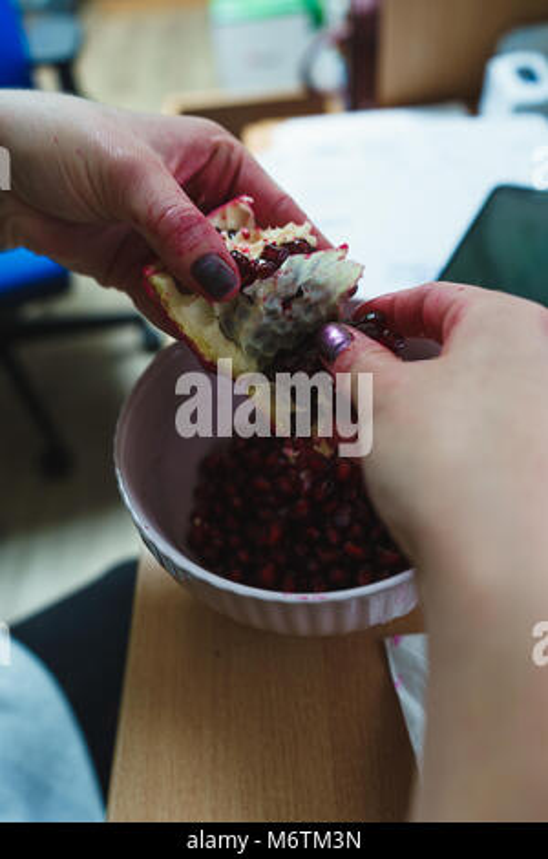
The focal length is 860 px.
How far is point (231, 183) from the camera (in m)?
0.459
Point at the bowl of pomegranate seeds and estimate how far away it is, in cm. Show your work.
Pixel: (254, 516)
Edge pixels: (119, 421), (393, 618)
Span in the image = √((393 - 119)² + (618 - 421)²) = 337 px
True span ≈ 15.0 cm
Distance from the camera = focal length × true span / span in the image = 860 × 15.0 / 337 = 38.3 cm
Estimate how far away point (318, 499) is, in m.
0.384
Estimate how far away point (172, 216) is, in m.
0.377
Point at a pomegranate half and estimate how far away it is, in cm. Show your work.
Pixel: (263, 293)
Edge pixels: (176, 326), (346, 256)
Span in the image = √((346 - 176)² + (326 - 256)²) = 184 px
True span ≈ 7.8 cm
Distance from the camera = focal length × true span / span in the image = 860 × 7.8 / 184 = 36.5 cm
